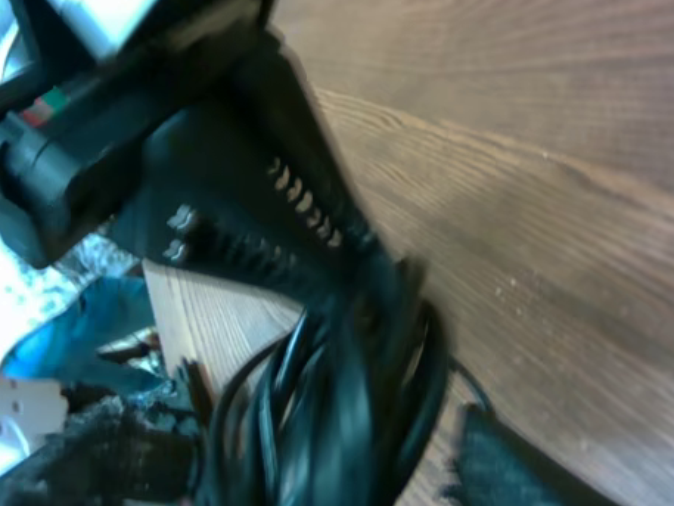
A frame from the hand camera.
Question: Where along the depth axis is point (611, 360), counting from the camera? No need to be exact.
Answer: 25cm

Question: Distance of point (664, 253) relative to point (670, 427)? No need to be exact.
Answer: 8cm

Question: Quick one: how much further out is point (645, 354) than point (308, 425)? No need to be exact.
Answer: 11cm

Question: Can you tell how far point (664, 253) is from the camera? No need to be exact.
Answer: 25cm

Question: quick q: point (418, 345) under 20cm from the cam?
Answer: Yes

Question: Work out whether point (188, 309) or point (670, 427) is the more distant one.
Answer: Point (188, 309)

